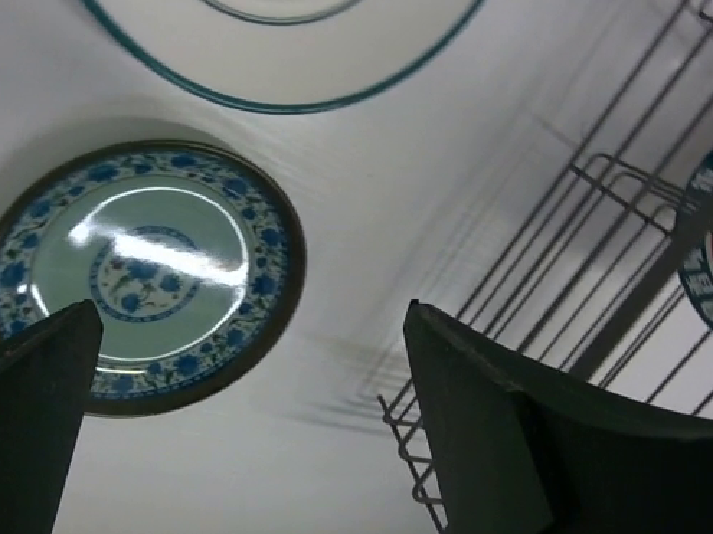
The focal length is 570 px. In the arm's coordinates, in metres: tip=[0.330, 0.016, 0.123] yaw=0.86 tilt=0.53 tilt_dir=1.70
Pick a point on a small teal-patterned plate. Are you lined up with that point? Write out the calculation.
Small teal-patterned plate: at (172, 233)
Going straight down, the gripper lands at: (161, 171)
Gap right in the image ≈ 0.003 m
Gap up in the image ≈ -0.032 m
Image right, in the arm's axes = (cos(yaw), sin(yaw)) = (cos(0.86), sin(0.86)) = (0.652, 0.758)
Image up, in the arm's axes = (-sin(yaw), cos(yaw)) = (-0.758, 0.652)
Move = gap right · image right + gap up · image up = 0.003 · (0.652, 0.758) + (-0.032) · (-0.758, 0.652) = (0.026, -0.019) m
Target = tip + move = (0.330, 0.016) + (0.026, -0.019) = (0.356, -0.003) m
Length of the move = √(0.026² + (-0.019)²) = 0.032 m
Lined up (within 0.02 m)? 0.032 ≥ 0.02, so no
